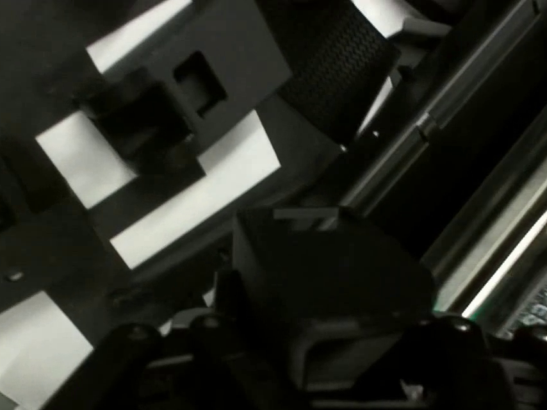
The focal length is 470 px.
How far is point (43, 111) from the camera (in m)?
0.214
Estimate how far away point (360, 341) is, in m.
0.109
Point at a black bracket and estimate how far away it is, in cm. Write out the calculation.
Location: (205, 69)
Edges: (113, 147), (264, 20)
Span in the image = sqrt((264 - 113)^2 + (147 - 20)^2) = 197 px
True span ≈ 8.7 cm
Distance = focal length * true span / span in the image = 470 * 8.7 / 197 = 20.8 cm
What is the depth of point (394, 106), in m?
0.267
